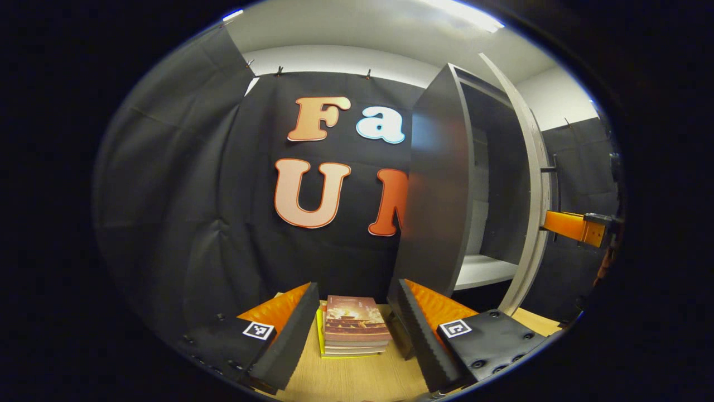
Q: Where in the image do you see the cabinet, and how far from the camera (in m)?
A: (x=440, y=195), 0.40m
